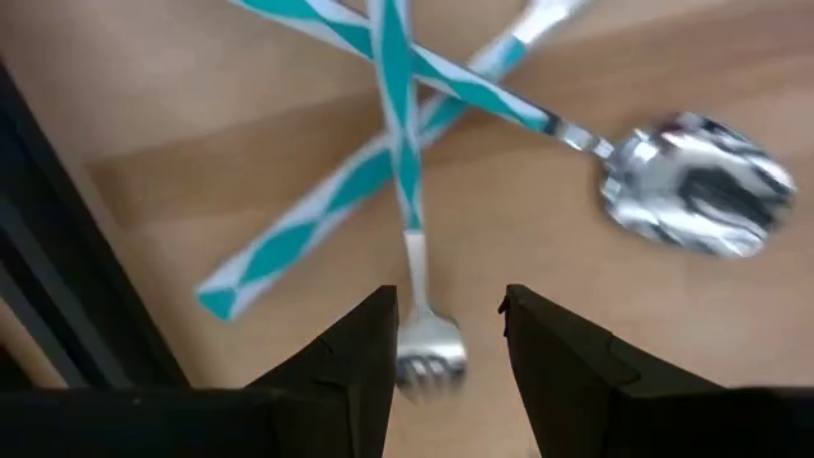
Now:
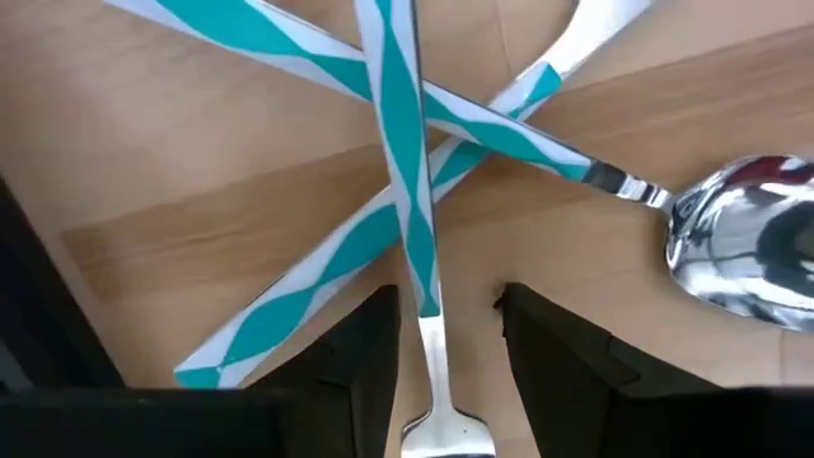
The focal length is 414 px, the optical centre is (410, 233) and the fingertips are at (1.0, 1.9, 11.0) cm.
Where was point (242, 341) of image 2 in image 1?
[256, 264]
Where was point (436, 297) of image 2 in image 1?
[418, 214]
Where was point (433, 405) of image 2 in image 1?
[414, 304]
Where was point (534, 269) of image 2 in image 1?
[501, 204]
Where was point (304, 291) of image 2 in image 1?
[311, 221]
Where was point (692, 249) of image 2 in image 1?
[626, 190]
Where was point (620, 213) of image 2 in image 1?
[569, 159]
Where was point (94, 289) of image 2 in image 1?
[116, 218]
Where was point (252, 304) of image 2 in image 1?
[265, 231]
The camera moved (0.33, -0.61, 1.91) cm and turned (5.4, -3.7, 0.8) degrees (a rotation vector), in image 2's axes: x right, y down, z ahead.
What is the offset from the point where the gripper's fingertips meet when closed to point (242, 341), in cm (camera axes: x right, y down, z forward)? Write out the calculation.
Match in image 1: (256, 264)
Lens distortion: small
Corrected for the turn = (256, 264) rotated by (-5.4, 3.7, -0.8) degrees = (285, 304)
Parallax in x = 285 - 242 = 43 px
Pixels from centre = 285 - 410 = -125 px
Depth = (focal length · move right - pixels from centre · move ahead) / parallax = (414 · 0.33 - (-125) · 1.91) / 43 = (136.62 - (-238.75)) / 43 = 375.37 / 43 = 8.7 cm
Right of the camera = (x - centre x) · depth / focal length = (242 - 410) · 8.7 / 414 = -3.5 cm
Down from the camera = (y - centre y) · depth / focal length = (341 - 233) · 8.7 / 414 = 2.3 cm
From the fingertips = (right, down, depth) - fingertips = (-3.5, 2.3, 8.7) - (1.0, 1.9, 11.0) = (-4.5, 0.4, -2.3) cm
If I closed now, would that point be between the fingertips? maybe
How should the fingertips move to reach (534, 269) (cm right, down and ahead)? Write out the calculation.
Match in image 1: (501, 204)
Lens distortion: small
Corrected for the turn = (501, 204) rotated by (-5.4, 3.7, -0.8) degrees = (529, 241)
Parallax in y = 241 - 269 = -28 px
Pixels from centre = 241 - 233 = 8 px
Depth = (focal length · move down - pixels from centre · move ahead) / parallax = (414 · (-0.61) - 8 · 1.91) / (-28) = (-252.54 - 15.28) / (-28) = -267.82 / (-28) = 9.6 cm
Right of the camera = (x - centre x) · depth / focal length = (534 - 410) · 9.6 / 414 = 2.9 cm
Down from the camera = (y - centre y) · depth / focal length = (269 - 233) · 9.6 / 414 = 0.8 cm
From the fingertips = (right, down, depth) - fingertips = (2.9, 0.8, 9.6) - (1.0, 1.9, 11.0) = (1.9, -1.1, -1.4) cm
If I closed now, would that point be between the fingertips? maybe
